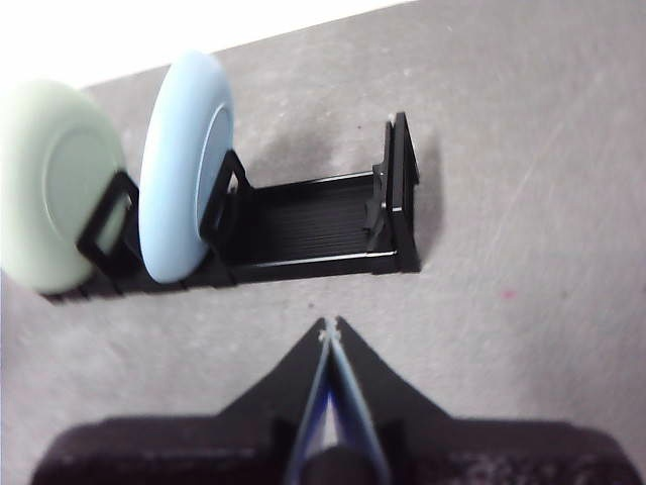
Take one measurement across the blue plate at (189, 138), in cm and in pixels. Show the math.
Actual size: about 18.1 cm
Edges: (156, 280), (209, 56)
Size in pixels = sqrt((209 - 156)^2 + (280 - 56)^2) = 230 px
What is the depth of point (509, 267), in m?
0.358
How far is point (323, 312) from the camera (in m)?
0.386
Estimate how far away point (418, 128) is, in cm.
49.9
